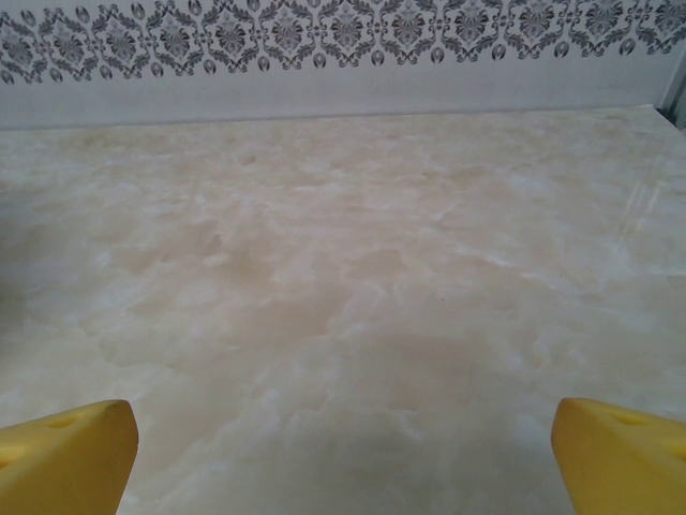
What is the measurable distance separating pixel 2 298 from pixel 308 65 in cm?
33.9

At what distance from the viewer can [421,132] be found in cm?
38.8

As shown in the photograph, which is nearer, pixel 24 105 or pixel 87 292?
pixel 87 292

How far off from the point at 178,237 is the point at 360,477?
8.05 inches

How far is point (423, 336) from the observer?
0.217 m

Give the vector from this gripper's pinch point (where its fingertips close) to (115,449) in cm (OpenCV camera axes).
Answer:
(-4.7, 0.3, -0.8)

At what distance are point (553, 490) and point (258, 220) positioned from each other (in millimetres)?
233

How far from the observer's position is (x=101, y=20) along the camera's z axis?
427 mm

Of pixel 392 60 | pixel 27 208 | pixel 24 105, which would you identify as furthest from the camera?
pixel 24 105

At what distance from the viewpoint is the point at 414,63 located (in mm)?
429

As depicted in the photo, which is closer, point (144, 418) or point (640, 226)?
point (144, 418)

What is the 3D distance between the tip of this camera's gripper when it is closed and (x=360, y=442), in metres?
0.095

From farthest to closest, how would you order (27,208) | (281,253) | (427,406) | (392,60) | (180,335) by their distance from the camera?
(392,60) → (27,208) → (281,253) → (180,335) → (427,406)

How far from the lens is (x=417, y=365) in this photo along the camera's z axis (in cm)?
20.5

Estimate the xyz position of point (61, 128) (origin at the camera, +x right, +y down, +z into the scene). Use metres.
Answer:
(-0.325, -0.154, 0.481)

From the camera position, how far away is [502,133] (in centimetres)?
37.7

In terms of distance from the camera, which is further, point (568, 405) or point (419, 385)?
point (419, 385)

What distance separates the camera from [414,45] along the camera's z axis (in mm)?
418

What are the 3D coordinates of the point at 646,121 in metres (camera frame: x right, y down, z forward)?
(0.273, -0.126, 0.374)

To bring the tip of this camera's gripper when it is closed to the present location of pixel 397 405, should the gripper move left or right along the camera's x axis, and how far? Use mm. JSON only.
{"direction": "right", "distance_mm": 24}

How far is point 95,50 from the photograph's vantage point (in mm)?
445

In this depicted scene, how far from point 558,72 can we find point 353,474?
43.1 centimetres

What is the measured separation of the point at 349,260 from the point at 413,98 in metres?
0.263

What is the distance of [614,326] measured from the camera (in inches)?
8.38

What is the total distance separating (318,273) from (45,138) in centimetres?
37.6

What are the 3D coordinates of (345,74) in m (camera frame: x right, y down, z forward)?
(0.003, -0.197, 0.441)

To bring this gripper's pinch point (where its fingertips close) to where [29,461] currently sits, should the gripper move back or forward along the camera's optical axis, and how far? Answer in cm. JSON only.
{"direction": "back", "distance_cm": 2.8}
